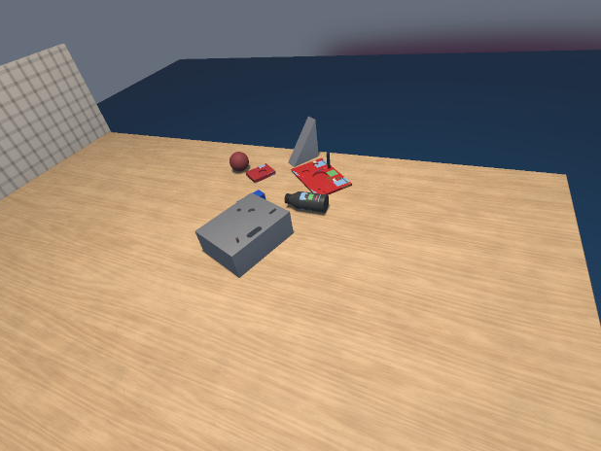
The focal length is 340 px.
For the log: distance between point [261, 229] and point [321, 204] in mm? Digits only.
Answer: 190
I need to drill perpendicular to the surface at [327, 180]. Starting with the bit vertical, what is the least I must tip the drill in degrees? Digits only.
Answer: 6
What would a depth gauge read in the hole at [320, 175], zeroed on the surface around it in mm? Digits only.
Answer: 7
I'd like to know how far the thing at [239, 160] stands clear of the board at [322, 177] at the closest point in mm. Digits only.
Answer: 150
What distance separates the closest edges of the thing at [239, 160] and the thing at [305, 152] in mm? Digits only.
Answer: 135
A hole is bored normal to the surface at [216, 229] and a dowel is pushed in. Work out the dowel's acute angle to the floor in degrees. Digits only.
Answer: 90
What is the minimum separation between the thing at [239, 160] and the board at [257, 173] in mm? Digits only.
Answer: 16
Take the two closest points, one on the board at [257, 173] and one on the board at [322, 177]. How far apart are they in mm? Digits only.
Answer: 52
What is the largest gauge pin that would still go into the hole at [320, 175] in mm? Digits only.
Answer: 48
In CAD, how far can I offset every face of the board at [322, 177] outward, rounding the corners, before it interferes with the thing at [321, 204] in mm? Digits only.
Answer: 24
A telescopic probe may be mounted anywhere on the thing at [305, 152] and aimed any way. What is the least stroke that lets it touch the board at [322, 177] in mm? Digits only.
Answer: 16
